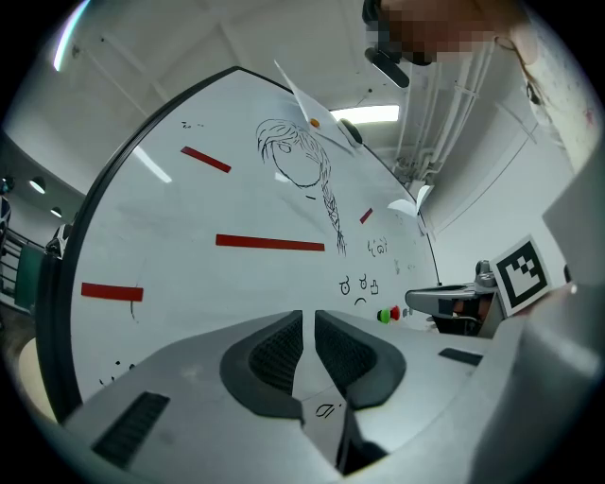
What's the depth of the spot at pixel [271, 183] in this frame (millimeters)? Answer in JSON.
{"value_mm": 172}

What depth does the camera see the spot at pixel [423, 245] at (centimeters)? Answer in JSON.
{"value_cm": 57.3}

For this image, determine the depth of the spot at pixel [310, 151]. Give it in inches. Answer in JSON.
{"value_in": 9.8}

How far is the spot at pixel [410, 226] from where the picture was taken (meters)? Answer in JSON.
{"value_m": 0.514}

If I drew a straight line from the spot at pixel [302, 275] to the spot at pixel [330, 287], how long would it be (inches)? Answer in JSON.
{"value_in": 1.7}

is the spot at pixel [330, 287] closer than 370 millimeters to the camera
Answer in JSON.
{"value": true}

